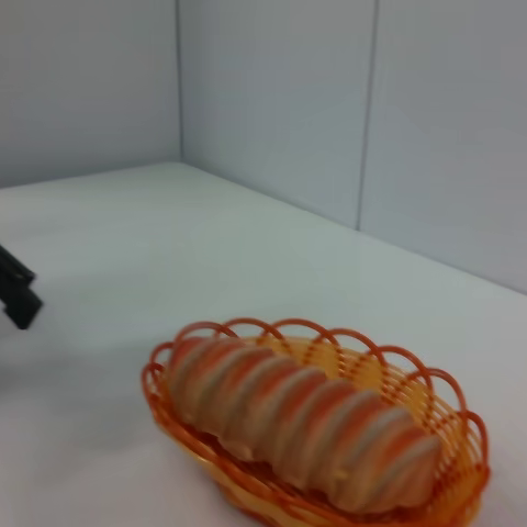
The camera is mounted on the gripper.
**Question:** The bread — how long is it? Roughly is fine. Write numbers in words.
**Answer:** Fourteen centimetres

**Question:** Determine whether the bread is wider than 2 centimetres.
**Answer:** Yep

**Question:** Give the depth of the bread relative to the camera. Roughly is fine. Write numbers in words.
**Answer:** Thirty centimetres

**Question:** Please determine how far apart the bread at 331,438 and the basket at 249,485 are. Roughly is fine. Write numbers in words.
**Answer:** Four centimetres

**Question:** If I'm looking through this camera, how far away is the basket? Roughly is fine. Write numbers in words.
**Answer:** Twenty-eight centimetres

